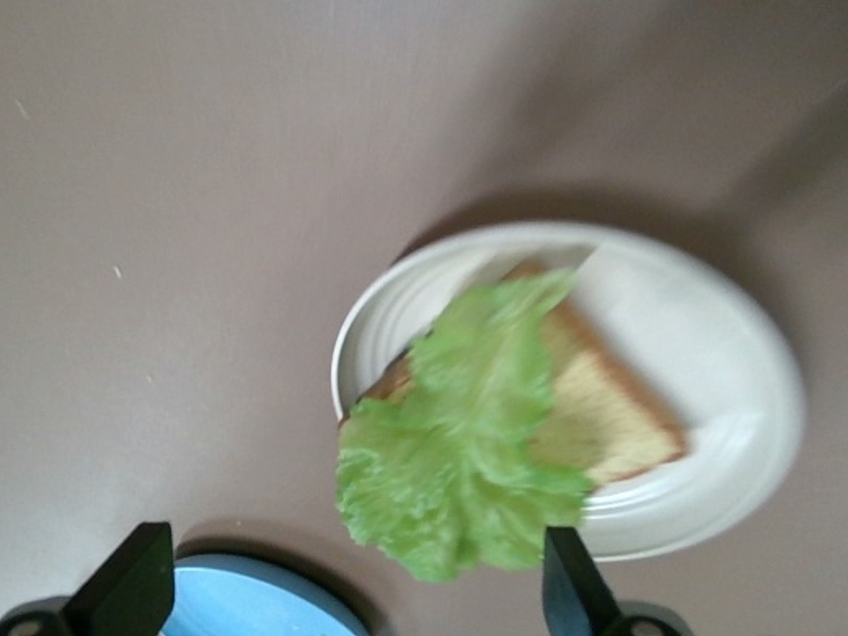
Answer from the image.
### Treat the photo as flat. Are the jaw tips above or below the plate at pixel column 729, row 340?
Below.

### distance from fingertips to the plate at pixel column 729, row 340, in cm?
~16.8 centimeters.

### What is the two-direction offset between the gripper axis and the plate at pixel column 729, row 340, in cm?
13.9 centimeters right, then 3.8 centimeters up.

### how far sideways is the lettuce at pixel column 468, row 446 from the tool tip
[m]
0.039 meters right.

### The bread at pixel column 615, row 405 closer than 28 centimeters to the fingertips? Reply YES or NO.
YES.

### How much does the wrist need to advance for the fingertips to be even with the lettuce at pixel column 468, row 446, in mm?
~108 millimeters.

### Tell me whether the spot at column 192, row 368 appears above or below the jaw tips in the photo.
Above.

